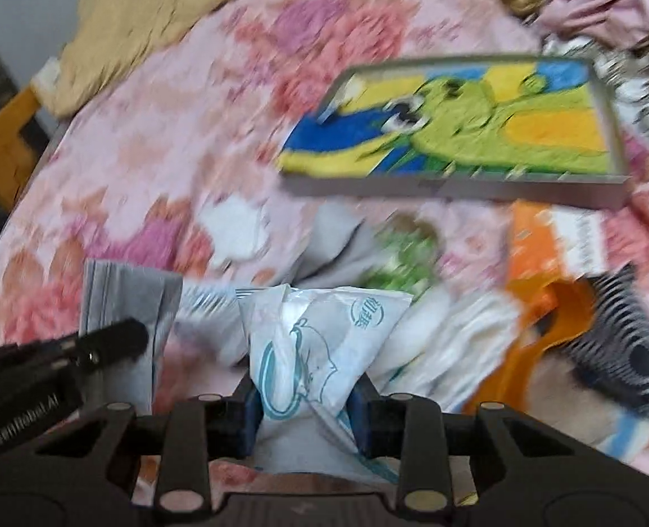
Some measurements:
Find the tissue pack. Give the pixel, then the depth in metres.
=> (322, 334), 0.130 m
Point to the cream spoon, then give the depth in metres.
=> I don't see the cream spoon anywhere in the frame.
